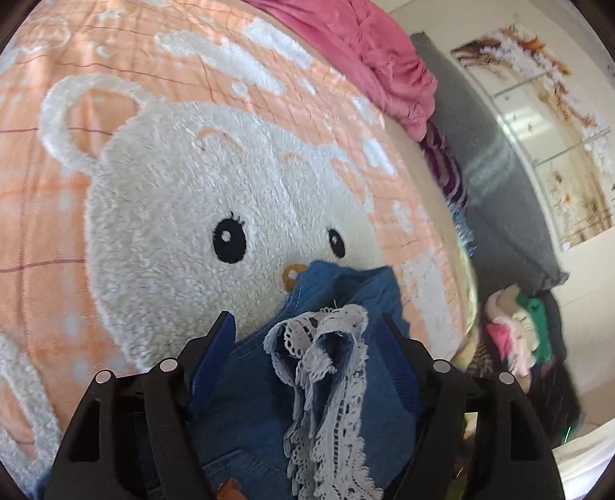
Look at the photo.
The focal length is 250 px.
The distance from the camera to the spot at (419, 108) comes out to 0.885 m.
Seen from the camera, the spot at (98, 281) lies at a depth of 0.083 m.
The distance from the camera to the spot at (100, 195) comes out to 0.092 m.
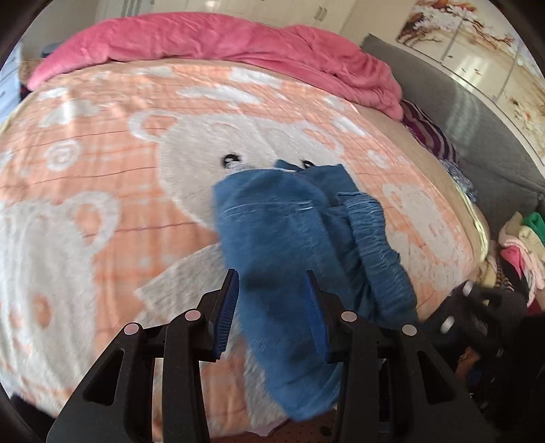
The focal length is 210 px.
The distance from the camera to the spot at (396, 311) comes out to 0.123 m.
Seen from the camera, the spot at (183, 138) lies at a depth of 0.240 m.
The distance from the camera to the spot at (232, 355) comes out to 0.127 m.
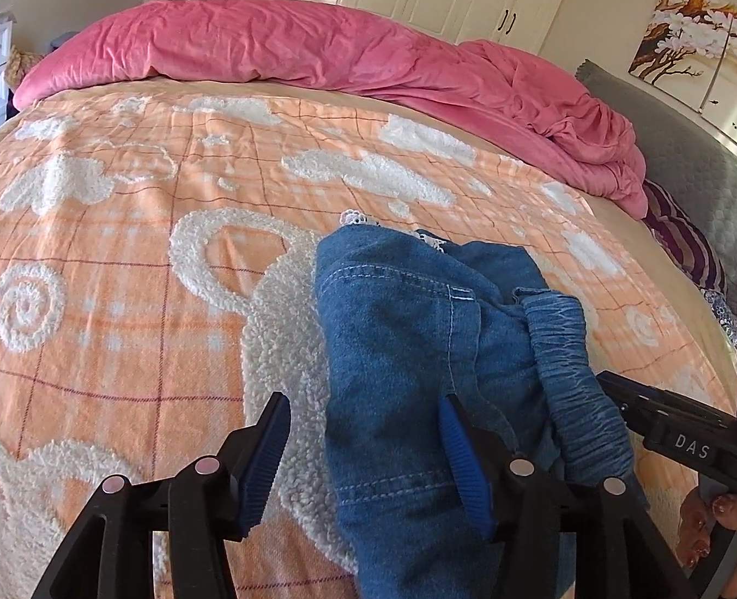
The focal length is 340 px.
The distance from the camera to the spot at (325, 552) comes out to 0.101 m.
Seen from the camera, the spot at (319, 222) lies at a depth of 0.243 m.
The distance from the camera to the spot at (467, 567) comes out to 0.071 m.
